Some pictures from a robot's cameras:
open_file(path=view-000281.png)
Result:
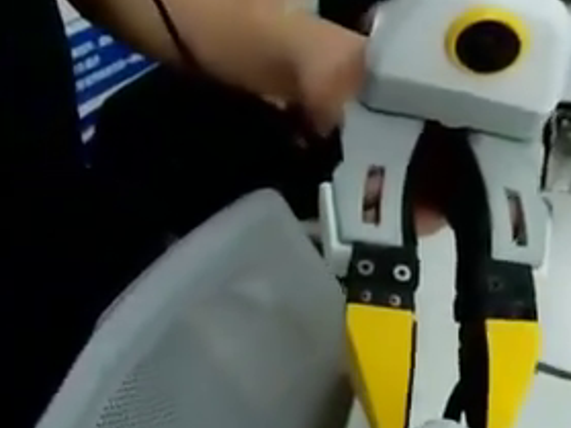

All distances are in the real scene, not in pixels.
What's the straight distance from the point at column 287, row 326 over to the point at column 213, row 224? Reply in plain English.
About 0.097 m apart.
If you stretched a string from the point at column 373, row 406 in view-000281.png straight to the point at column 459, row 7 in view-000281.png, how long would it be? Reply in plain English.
Around 0.127 m.
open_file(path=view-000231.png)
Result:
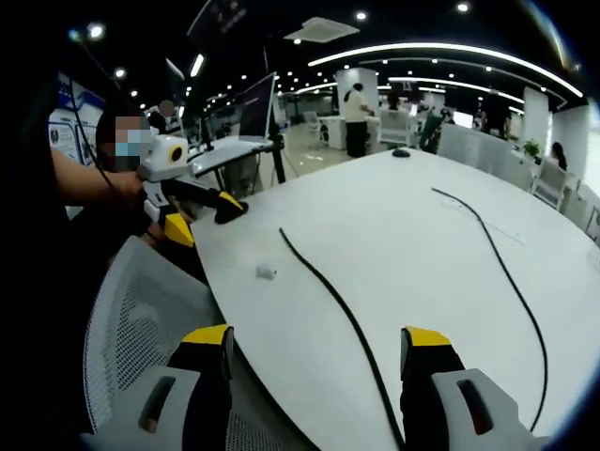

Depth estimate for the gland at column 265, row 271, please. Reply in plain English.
It's about 0.336 m away.
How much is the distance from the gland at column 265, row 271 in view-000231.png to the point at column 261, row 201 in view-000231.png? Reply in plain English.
They're about 0.290 m apart.
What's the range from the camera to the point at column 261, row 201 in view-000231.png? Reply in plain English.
Roughly 0.578 m.
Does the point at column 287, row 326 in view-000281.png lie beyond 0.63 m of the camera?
no
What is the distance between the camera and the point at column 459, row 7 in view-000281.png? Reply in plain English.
0.121 m from the camera.
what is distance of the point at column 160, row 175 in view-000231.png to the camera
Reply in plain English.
It's about 0.228 m away.
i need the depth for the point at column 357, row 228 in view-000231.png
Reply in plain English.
Its depth is about 0.406 m.
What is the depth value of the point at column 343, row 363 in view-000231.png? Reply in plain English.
Looks like 0.186 m.
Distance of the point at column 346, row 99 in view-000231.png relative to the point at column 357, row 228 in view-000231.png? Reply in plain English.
Roughly 3.495 m.
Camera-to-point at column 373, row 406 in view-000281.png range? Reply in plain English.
Estimated at 0.114 m.
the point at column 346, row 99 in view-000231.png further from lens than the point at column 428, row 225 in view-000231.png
yes
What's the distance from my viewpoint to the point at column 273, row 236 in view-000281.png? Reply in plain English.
It's about 0.340 m away.
